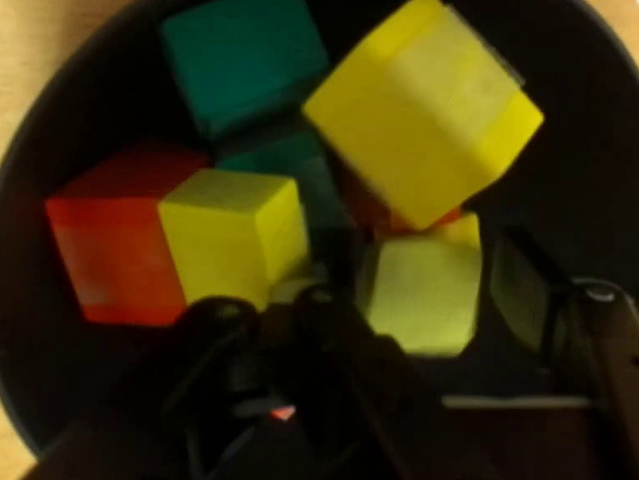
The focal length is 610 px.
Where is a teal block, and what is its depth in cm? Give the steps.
Position in the image: (244, 48)
Edge pixels: (178, 84), (315, 29)
Size in pixels = sqrt((315 - 178)^2 + (84 - 29)^2) = 148 px
Actual size ≈ 3.4 cm
Depth = focal length * actual size / size in pixels = 610 * 3.4 / 148 = 14.0 cm
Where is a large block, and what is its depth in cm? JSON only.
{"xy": [100, 209], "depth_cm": 13.8}
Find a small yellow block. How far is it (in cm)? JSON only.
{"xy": [230, 215], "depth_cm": 12.6}
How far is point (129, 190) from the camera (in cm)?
14.0
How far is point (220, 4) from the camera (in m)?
0.140
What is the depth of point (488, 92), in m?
0.122
